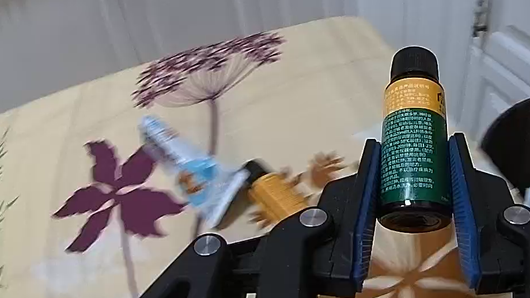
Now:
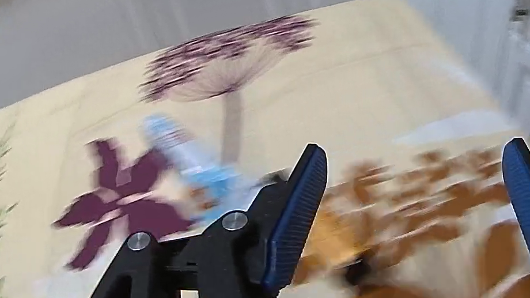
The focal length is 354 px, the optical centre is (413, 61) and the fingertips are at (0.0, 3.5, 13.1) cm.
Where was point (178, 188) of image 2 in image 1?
[169, 178]
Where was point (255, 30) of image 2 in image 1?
[232, 46]
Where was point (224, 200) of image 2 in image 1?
[208, 184]
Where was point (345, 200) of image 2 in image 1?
[305, 184]
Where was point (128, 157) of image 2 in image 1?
[121, 155]
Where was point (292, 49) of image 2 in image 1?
[265, 62]
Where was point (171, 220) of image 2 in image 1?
[163, 205]
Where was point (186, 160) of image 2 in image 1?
[177, 152]
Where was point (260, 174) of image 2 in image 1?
[240, 163]
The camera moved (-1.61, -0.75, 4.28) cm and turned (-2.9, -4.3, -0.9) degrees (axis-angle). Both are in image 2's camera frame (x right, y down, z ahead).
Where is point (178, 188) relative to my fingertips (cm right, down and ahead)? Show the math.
Match in image 1: (169, 178)
Lens distortion: large, but it mostly cancels out here
Without the rotation = (169, 178) rotated by (2.9, 4.3, 0.9) degrees = (208, 150)
Shift in y = 150 - 188 = -38 px
Pixels from centre = 150 - 61 = 89 px
Depth = (focal length * move down - pixels from centre * move ahead) / shift = (354 * (-0.75) - 89 * 4.28) / (-38) = (-265.5 - 380.92) / (-38) = -646.42 / (-38) = 17.0 cm
Right of the camera ≈ -14.3 cm
Down from the camera ≈ 7.7 cm
Offset = (right, down, depth) - fingertips = (-14.3, 7.7, 17.0) - (0.0, 3.5, 13.1) = (-14.3, 4.2, 3.9) cm
Between the fingers? no
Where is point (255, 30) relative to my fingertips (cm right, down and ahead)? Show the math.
Match in image 1: (232, 46)
Lens distortion: too large to triangulate
Estimated depth ≈ 31.2 cm
Right of the camera ≈ -15.1 cm
Down from the camera ≈ -3.0 cm
Offset = (right, down, depth) - fingertips = (-15.1, -3.0, 31.2) - (0.0, 3.5, 13.1) = (-15.1, -6.5, 18.1) cm
Between the fingers? no
